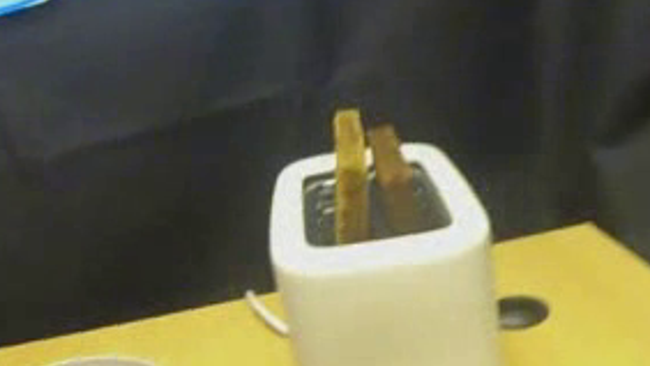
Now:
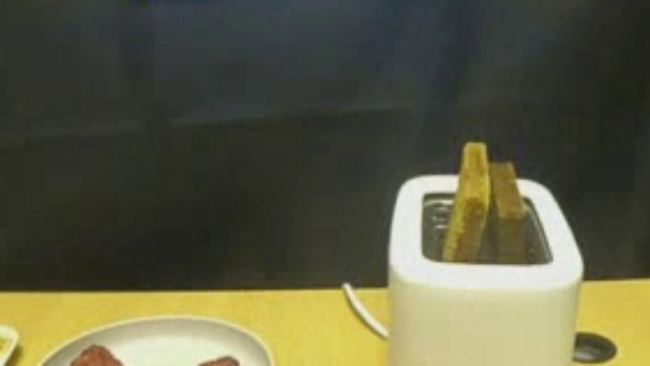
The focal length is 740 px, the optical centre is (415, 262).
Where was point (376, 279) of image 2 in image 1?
[269, 279]
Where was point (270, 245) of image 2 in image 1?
[158, 265]
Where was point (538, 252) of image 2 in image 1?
[435, 216]
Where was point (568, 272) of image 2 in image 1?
[473, 233]
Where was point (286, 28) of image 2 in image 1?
[136, 34]
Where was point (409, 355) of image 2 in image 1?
[317, 356]
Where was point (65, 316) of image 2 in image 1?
out of view
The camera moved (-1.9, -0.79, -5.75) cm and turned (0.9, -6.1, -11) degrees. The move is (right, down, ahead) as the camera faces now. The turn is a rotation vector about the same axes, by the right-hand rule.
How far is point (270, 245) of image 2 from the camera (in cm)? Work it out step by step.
In image 1: (158, 265)
Lens distortion: too large to triangulate
Depth ≈ 89.5 cm
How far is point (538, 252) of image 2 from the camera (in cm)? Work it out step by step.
In image 1: (435, 216)
Lens distortion: small
With the camera's turn undone = (435, 216) rotated by (-0.9, 6.1, 11) degrees = (521, 240)
Parallax in x = 521 − 538 = -17 px
Pixels from centre = 521 − 415 = 106 px
Depth = (focal length × move right − pixels from centre × move ahead) / parallax = (740 × (-1.9) − 106 × (-5.75)) / (-17) = (-1406 − (-609.5)) / (-17) = -796.5 / (-17) = 46.9 cm
